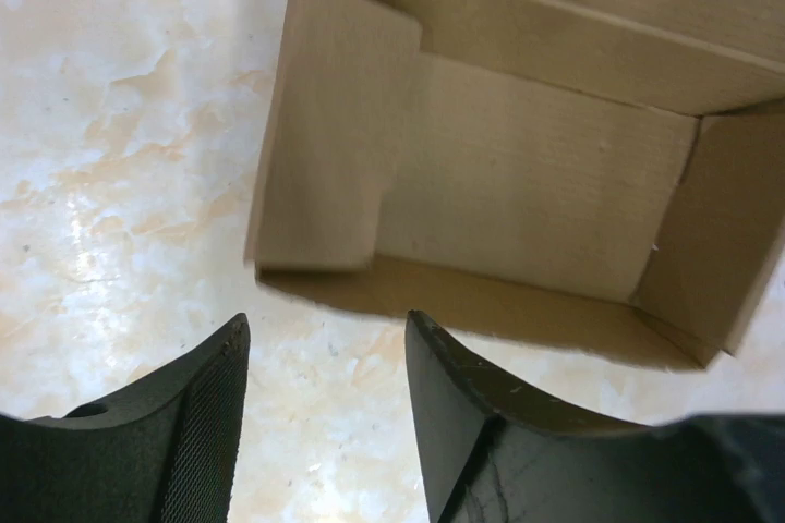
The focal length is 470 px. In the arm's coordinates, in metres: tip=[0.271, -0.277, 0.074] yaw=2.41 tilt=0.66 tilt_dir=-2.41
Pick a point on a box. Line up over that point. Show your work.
Box: at (520, 184)
Going straight down, the gripper lands at: (326, 307)
Offset right in the picture ≈ 0.088 m
Offset up in the picture ≈ 0.040 m
Picture right, in the arm's axes = (cos(yaw), sin(yaw)) = (cos(2.41), sin(2.41)) = (-0.744, 0.668)
Picture up, in the arm's axes = (-sin(yaw), cos(yaw)) = (-0.668, -0.744)
Move = offset right · picture right + offset up · picture up = 0.088 · (-0.744, 0.668) + 0.040 · (-0.668, -0.744) = (-0.092, 0.029) m
New position = tip + move = (0.271, -0.277) + (-0.092, 0.029) = (0.179, -0.248) m
Distance to move = √((-0.092)² + 0.029²) = 0.096 m
Lined up already (within 0.02 m)? 0.096 ≥ 0.02, so no
